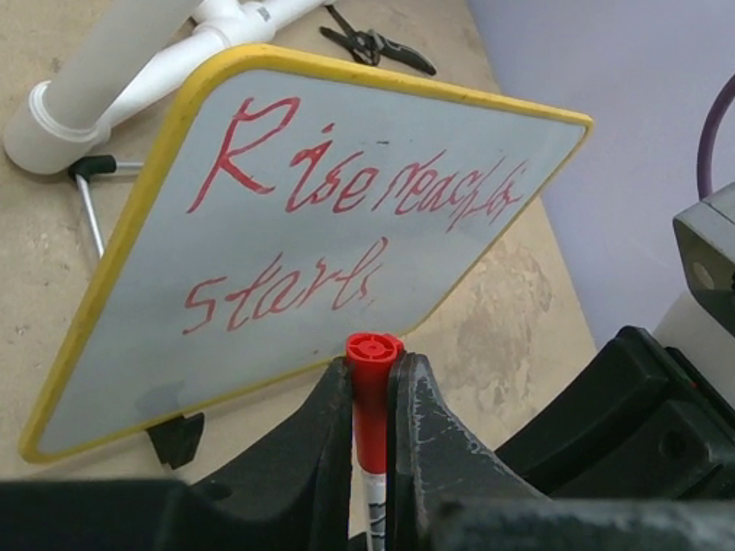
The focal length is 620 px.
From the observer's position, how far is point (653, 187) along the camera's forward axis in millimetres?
788

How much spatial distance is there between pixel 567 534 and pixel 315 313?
1.005 ft

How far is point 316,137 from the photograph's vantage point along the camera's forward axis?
21.5cm

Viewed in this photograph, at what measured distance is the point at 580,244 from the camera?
855 mm

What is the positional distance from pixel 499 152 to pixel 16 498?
31.0 centimetres

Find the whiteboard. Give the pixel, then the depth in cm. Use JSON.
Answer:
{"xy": [126, 386], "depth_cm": 27.1}

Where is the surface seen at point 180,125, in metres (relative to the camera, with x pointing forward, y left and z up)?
(0.172, 0.050, 0.041)

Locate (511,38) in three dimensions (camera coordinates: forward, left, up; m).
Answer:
(0.915, -0.217, 0.358)

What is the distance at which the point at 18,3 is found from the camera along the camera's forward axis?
0.366 metres

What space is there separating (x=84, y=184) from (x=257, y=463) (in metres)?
0.302

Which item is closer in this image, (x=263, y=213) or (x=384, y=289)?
(x=263, y=213)

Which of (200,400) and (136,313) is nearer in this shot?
(136,313)

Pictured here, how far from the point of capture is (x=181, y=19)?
25.6 centimetres

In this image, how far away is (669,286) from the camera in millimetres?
779

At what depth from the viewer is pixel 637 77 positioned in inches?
31.26

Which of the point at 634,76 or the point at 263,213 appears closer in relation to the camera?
the point at 263,213

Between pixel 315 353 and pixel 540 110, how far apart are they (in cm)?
19.2

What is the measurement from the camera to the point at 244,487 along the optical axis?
0.074 meters
